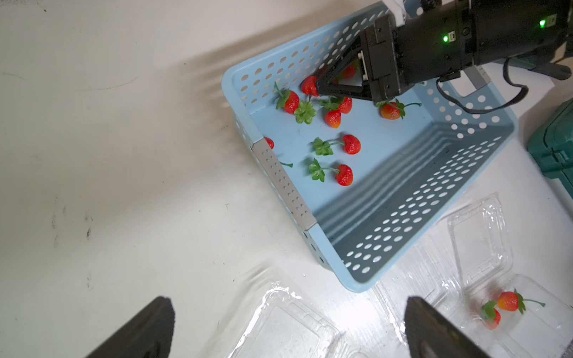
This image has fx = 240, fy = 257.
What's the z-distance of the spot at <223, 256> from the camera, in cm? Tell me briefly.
The spot at <223, 256> sits 25.1 centimetres from the camera.
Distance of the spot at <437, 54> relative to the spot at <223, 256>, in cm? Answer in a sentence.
The estimated distance from the spot at <437, 54> to the spot at <223, 256> is 27.6 centimetres.
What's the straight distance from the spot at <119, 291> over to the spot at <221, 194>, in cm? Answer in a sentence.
The estimated distance from the spot at <221, 194> to the spot at <119, 291> is 12.3 centimetres.
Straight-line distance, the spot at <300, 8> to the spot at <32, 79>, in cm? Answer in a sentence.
distance from the spot at <300, 8> to the spot at <32, 79> is roughly 33.0 centimetres
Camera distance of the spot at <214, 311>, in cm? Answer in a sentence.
The camera sees the spot at <214, 311> at a depth of 23.8 centimetres.
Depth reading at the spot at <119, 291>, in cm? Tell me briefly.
The spot at <119, 291> sits 22.3 centimetres from the camera.
